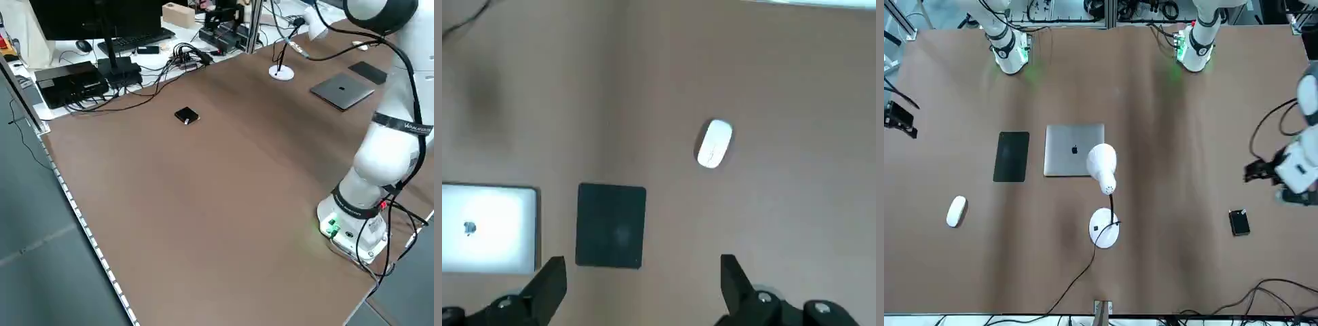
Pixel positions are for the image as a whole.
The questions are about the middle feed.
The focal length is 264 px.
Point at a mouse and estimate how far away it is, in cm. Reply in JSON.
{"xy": [714, 143], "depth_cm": 60.6}
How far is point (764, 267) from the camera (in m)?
0.66
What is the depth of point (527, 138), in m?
0.62
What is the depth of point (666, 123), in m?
0.62
